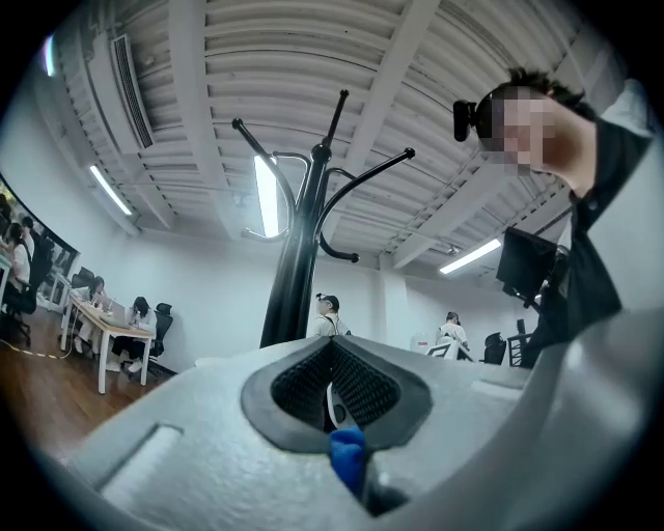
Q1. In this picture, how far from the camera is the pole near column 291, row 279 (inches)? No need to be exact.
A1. approx. 8 inches

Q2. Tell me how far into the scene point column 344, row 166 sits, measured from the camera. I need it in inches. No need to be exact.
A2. approx. 62 inches

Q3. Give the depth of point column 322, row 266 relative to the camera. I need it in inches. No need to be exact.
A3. approx. 120 inches

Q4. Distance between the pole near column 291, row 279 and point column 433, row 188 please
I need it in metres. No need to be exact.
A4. approx. 2.34 metres

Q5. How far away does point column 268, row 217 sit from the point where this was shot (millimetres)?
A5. approx. 1725 millimetres

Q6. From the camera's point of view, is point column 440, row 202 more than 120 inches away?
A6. no

